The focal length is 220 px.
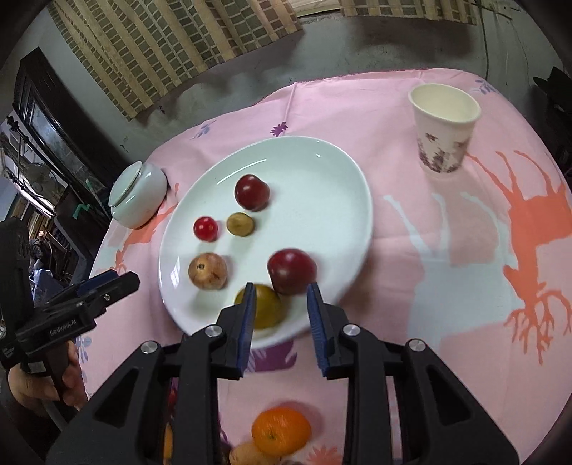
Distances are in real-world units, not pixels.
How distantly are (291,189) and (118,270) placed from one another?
1.189ft

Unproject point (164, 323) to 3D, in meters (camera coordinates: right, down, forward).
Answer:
(-0.149, 0.113, 0.230)

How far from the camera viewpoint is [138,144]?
1.050 m

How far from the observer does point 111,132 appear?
95.9 centimetres

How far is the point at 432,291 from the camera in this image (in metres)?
0.145

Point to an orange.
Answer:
(281, 431)

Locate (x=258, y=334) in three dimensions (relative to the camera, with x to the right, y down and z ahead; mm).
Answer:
(-20, 81, 163)

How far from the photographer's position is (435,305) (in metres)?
0.139

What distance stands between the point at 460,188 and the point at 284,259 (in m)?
0.192

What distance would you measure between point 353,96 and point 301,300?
31.9 cm

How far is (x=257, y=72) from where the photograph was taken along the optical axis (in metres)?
0.701

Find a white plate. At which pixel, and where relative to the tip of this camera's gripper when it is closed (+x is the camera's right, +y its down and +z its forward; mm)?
(340, 178), offset (58, -94, 89)

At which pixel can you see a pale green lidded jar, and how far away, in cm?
[137, 195], 32.7 cm

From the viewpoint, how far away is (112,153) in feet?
3.441

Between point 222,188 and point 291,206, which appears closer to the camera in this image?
point 291,206

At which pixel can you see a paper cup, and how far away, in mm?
[443,125], 128 mm

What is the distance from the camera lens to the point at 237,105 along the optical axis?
2.782 ft

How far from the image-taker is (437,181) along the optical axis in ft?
0.600

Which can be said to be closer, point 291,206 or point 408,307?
point 408,307

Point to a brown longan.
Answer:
(240,224)

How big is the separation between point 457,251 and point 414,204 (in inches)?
2.51

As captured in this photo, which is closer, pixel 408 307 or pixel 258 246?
pixel 408 307

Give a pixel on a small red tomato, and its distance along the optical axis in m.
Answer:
(205, 229), 0.247 m
